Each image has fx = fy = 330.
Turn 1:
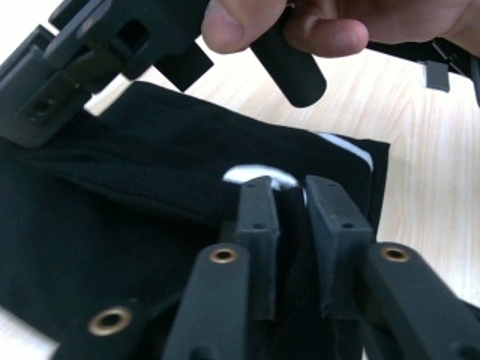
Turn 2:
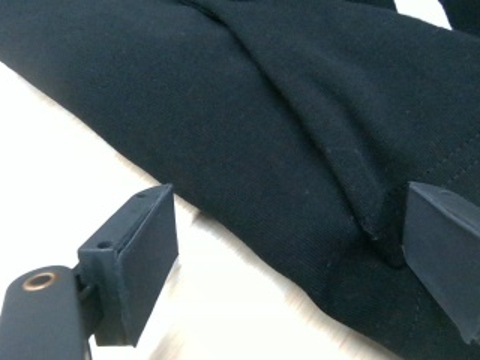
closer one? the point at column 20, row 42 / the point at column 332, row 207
That would be the point at column 332, row 207.
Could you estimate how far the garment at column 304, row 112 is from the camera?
That's 124 mm.
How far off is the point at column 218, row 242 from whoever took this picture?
The point at column 218, row 242 sits about 110 mm away.
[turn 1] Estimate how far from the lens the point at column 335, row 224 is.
Estimated at 76 mm.
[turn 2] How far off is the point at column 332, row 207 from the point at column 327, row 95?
49 mm or so.
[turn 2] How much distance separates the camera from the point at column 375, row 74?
Looks like 130 mm.
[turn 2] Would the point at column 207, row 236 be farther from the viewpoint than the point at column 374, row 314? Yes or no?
yes
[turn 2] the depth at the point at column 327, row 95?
The depth is 127 mm.
